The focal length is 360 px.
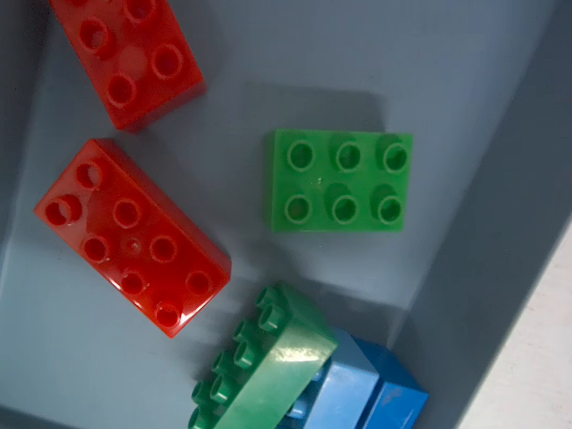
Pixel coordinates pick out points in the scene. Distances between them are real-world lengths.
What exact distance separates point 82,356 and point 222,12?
13.9 centimetres

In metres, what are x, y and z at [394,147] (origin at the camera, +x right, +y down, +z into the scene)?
(0.035, -0.020, 0.130)

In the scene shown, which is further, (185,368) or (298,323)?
(185,368)

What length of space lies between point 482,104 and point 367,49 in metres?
0.051

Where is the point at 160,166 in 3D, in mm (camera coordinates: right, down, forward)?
(-49, -17, 135)

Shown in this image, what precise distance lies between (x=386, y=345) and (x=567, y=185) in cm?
8.6

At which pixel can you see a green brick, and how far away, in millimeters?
(265,377), 121 millimeters

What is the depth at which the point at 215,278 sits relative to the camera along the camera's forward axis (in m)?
0.125

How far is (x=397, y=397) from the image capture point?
13.5 cm

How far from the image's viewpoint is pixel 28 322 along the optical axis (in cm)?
13.4

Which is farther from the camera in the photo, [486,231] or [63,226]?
[486,231]

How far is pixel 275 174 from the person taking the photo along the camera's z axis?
0.400 feet

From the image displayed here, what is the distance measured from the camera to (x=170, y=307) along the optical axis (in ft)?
0.393

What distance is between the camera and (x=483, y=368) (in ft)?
0.428

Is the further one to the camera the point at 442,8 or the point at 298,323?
the point at 442,8

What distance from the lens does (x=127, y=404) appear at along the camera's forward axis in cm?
14.8

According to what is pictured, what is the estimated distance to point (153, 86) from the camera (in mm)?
112

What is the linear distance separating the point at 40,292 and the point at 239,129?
0.101 meters
